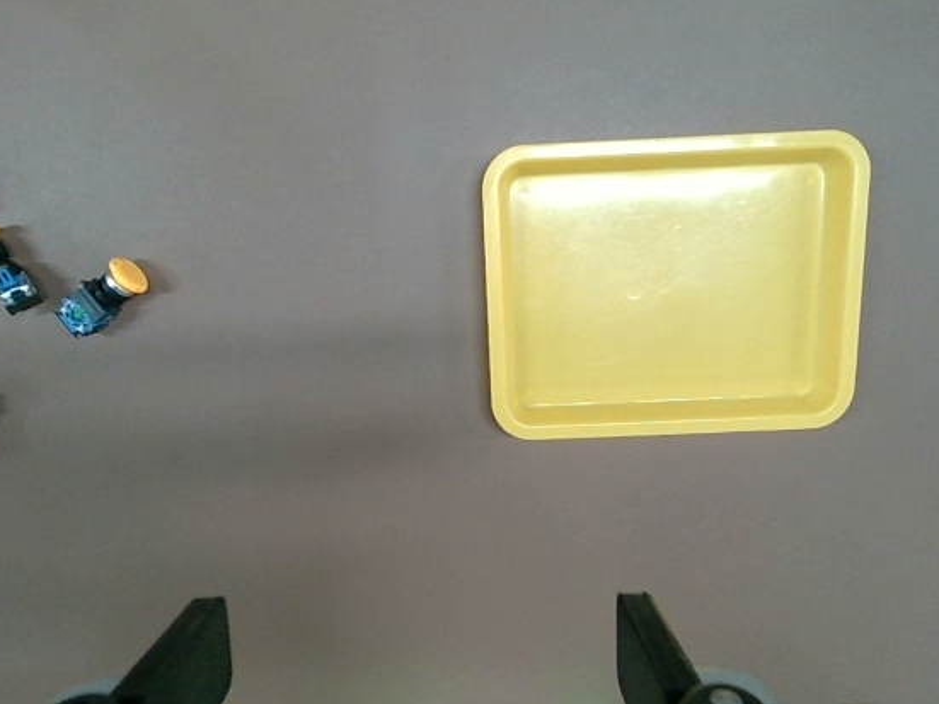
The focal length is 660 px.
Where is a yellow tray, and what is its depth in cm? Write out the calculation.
Position in the image: (674, 280)
Opposite edges: (488, 293), (861, 277)
Apparent size = √((861 − 488)² + (293 − 277)²) = 373 px
Physical size ≈ 32.9 cm
Depth = focal length × physical size / apparent size = 660 × 32.9 / 373 = 58.2 cm
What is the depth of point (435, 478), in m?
0.656
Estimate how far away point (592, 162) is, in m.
0.580
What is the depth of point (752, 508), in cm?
65.3
